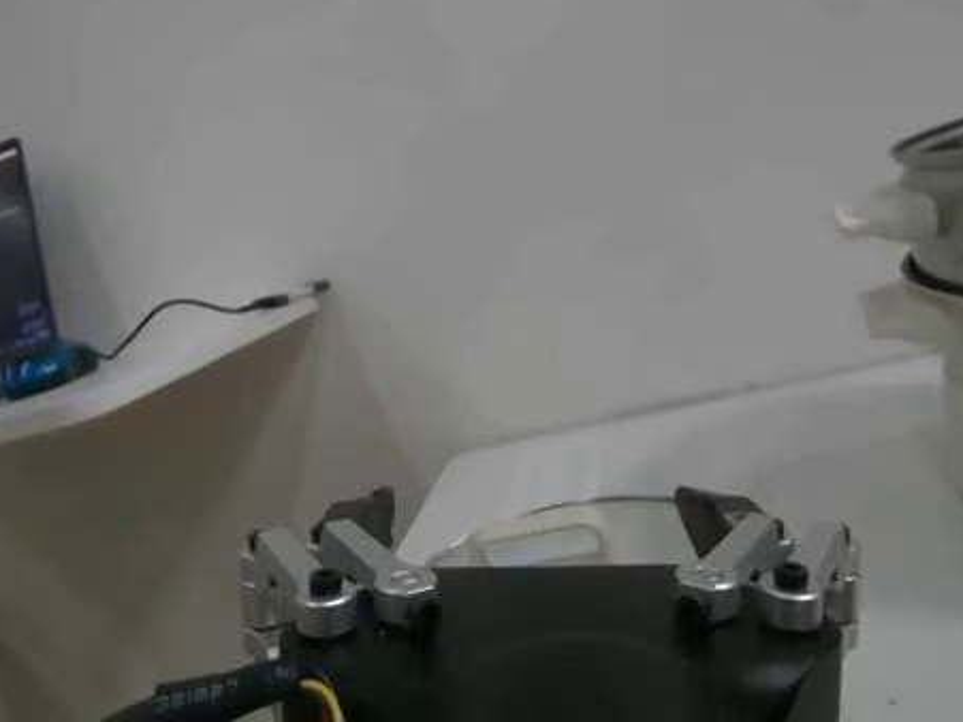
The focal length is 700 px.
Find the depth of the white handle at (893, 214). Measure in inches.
14.5in from the camera.
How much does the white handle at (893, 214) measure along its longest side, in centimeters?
I'd say 5.1cm.
